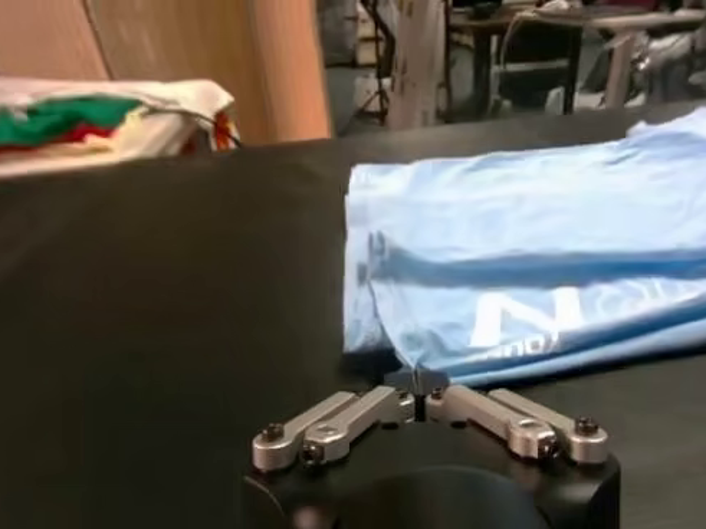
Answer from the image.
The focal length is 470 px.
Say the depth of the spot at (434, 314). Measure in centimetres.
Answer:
Along the camera's viewing axis, the spot at (434, 314) is 28.5 centimetres out.
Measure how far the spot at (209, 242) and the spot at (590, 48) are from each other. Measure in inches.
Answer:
The spot at (209, 242) and the spot at (590, 48) are 121.5 inches apart.
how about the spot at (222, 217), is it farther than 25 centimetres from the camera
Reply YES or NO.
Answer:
YES
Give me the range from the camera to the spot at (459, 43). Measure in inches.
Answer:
Seen from the camera, the spot at (459, 43) lies at a depth of 87.4 inches.
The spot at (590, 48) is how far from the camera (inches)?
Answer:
Relative to the camera, the spot at (590, 48) sits at a depth of 107.6 inches.
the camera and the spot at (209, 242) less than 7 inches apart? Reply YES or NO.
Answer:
NO
